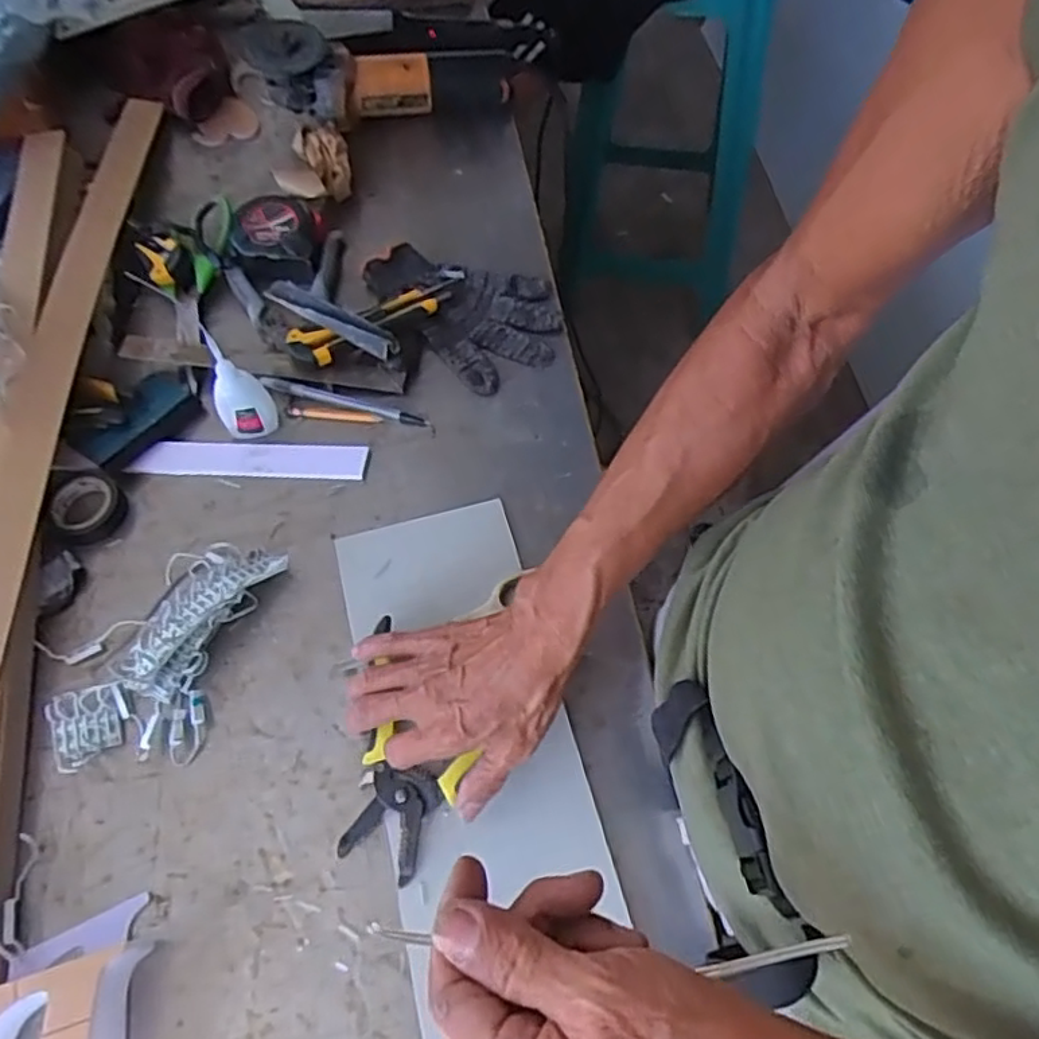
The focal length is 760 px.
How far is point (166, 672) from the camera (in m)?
0.538
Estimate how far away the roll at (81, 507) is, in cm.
62.3
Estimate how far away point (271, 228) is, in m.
0.723
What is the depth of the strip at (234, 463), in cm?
64.7
